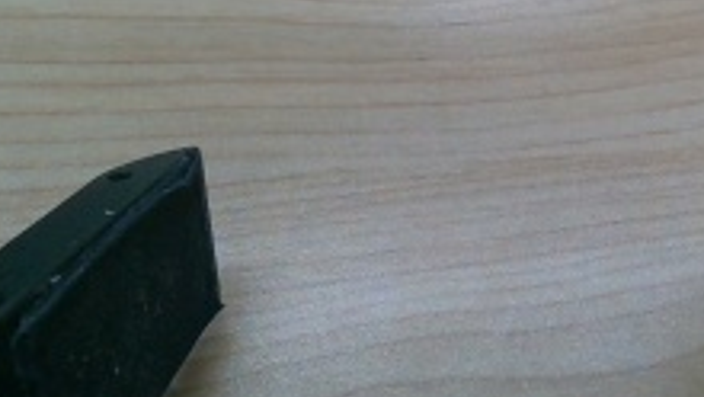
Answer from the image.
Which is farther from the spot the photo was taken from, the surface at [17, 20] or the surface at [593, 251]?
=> surface at [17, 20]
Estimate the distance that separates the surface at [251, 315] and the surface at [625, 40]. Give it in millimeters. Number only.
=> 87
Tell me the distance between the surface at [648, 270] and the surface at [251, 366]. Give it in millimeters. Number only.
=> 63
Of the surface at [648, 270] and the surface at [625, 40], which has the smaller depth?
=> surface at [648, 270]
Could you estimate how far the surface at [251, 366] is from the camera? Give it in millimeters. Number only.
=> 104
